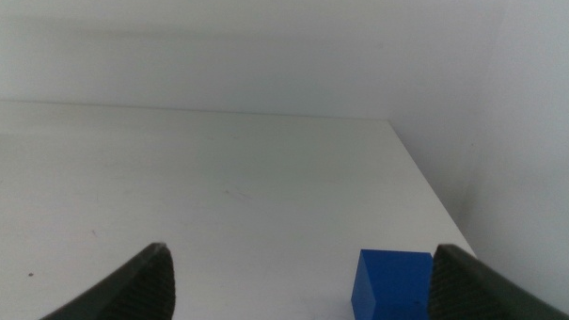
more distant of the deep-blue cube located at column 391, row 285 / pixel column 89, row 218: pixel column 89, row 218
